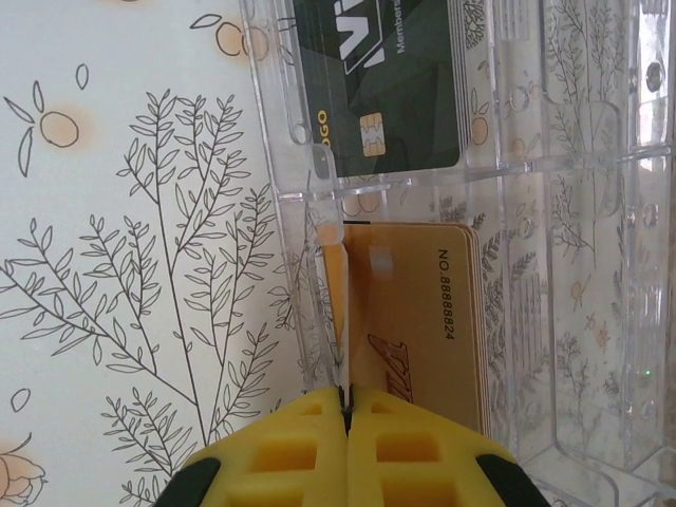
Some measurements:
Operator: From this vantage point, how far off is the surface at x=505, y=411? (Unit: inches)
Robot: Depth: 8.0 inches.
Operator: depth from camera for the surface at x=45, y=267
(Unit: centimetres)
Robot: It's 10.4 centimetres away.
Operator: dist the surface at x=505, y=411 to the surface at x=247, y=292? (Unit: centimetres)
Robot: Around 14.7 centimetres, point to point.
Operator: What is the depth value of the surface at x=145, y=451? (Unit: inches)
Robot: 4.8 inches or so.
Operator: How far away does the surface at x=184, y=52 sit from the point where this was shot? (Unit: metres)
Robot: 0.114 metres, roughly.
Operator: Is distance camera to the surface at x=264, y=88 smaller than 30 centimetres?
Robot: yes
